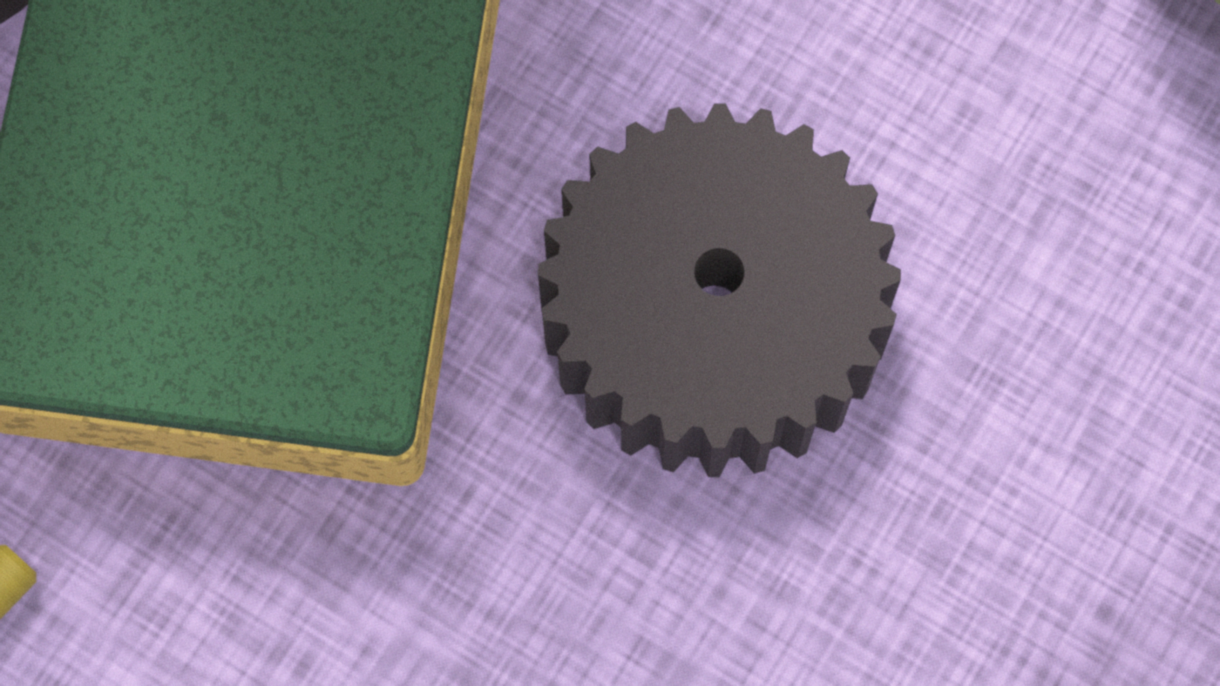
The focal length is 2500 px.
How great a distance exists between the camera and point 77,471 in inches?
14.99

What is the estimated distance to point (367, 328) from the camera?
360 mm

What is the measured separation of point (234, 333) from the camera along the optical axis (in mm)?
360

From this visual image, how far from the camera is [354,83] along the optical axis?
1.218 feet

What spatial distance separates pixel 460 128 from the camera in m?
0.370

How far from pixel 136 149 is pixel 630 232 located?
0.074 meters

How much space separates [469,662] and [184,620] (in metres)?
0.043

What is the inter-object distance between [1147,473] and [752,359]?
0.213 ft

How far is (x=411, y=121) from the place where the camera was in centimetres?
36.9

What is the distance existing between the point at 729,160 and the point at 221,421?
0.085 metres

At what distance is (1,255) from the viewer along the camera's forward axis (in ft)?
1.193

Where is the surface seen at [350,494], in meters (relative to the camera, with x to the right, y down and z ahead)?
(-0.039, 0.023, 0.380)

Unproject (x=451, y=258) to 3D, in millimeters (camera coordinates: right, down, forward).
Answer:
(-24, -13, 379)

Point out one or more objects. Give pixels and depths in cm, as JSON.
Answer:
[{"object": "gear", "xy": [736, 240], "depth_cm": 37.1}]

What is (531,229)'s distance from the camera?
0.392m
